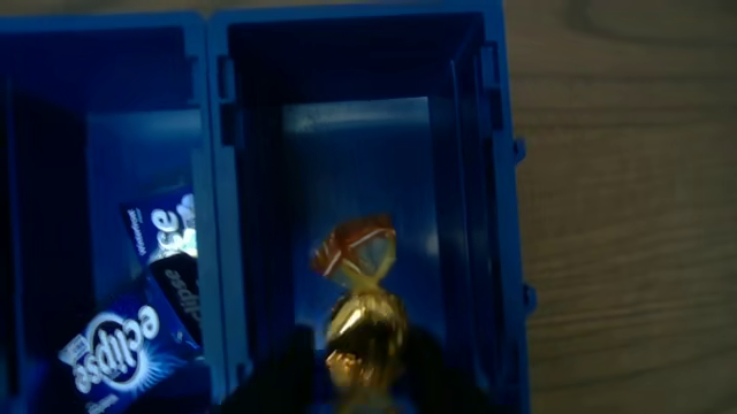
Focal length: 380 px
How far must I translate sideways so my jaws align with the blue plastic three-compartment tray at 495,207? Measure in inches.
1.7 in right

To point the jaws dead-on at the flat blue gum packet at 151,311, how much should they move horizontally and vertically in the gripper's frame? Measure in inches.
3.3 in left, 1.2 in down

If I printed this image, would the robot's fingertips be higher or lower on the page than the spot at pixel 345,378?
Higher

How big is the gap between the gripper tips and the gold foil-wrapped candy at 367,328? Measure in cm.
Approx. 1.8 cm

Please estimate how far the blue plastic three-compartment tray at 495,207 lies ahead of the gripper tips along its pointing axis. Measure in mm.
Approx. 40 mm

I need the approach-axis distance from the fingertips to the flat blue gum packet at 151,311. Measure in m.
Approx. 0.035 m

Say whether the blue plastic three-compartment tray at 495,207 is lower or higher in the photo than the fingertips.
Higher

